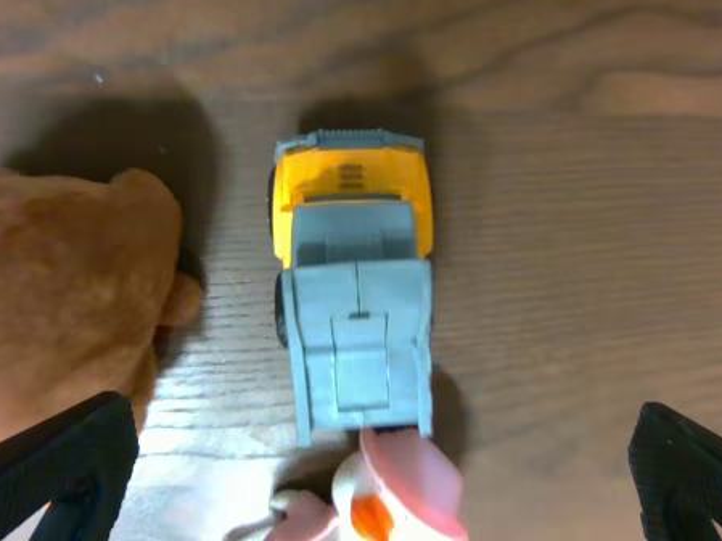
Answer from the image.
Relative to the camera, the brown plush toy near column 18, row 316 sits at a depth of 14.7 cm.
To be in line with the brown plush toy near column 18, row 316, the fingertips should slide 10.2 cm left.
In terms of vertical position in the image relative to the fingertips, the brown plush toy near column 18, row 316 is further up.
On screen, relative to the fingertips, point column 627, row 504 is lower.
